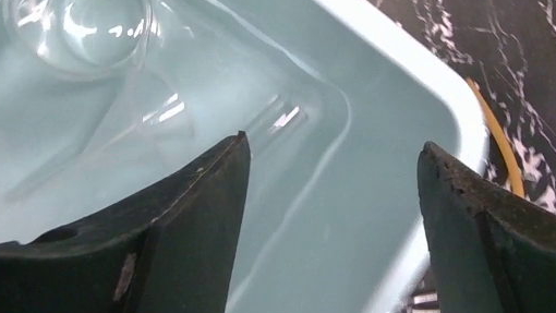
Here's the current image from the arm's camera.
<question>Estimate how far the tan rubber hose sits to the left or right of the gripper tips.</question>
<answer>right 131 millimetres</answer>
<question>how far is the tan rubber hose in front of gripper along the direction its pointing</question>
<answer>100 millimetres</answer>
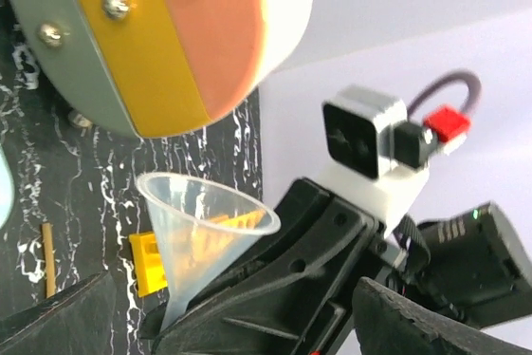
<question>Estimate how far the yellow holed rack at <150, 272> sits to the left or right of the gripper tips.</question>
<answer>left 106 millimetres</answer>
<question>how far is the yellow holed rack in front of gripper along the direction its pointing</question>
<answer>210 millimetres</answer>
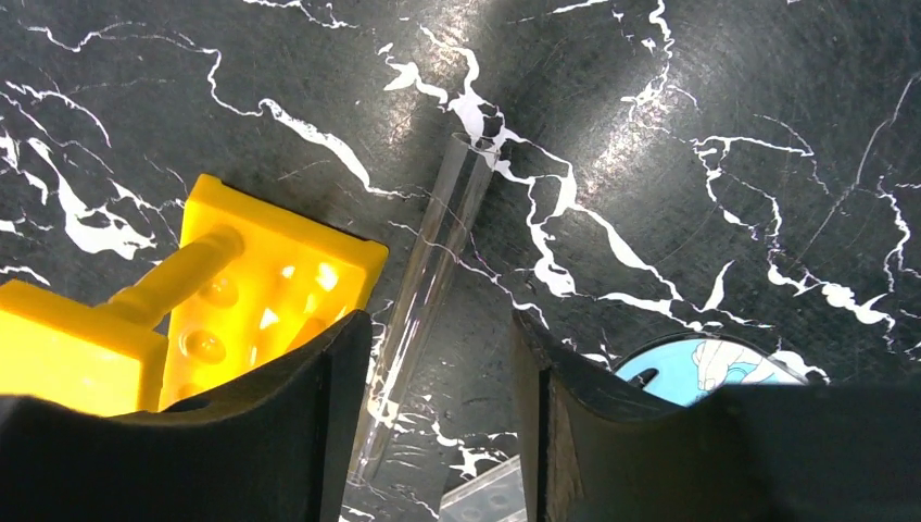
<question>Estimate how far the yellow holed rack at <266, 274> sits to the left or right of the gripper tips.</question>
<answer>left 68 millimetres</answer>
<question>how far is the tube at <465, 174> in front of gripper along the direction its pointing</question>
<answer>56 millimetres</answer>
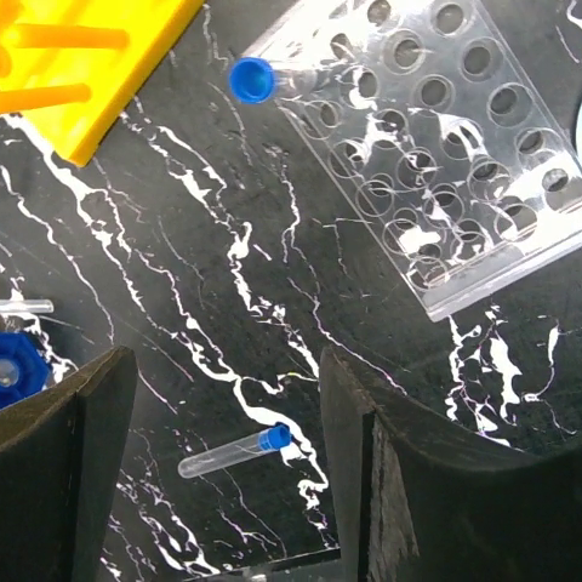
<question>Estimate how far the yellow holed rack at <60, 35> sits to the left or right of the gripper tips.</question>
<answer>left 61 millimetres</answer>
<question>how far is the yellow holed rack in front of gripper along the direction its pointing</question>
<answer>114 millimetres</answer>
